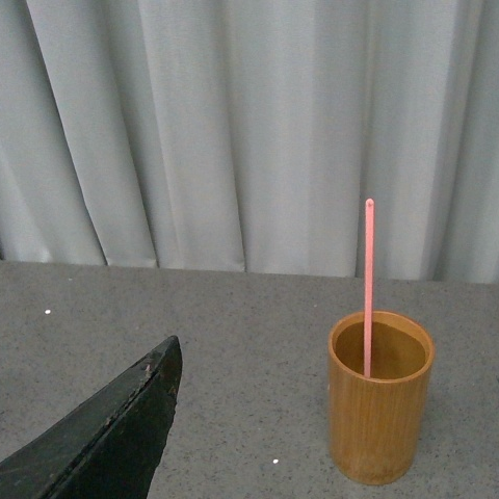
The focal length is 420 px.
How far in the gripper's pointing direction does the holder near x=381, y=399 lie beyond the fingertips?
About 13.3 cm along the axis.
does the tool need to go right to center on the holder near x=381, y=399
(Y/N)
Y.
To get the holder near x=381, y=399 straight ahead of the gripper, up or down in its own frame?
The gripper should go down.
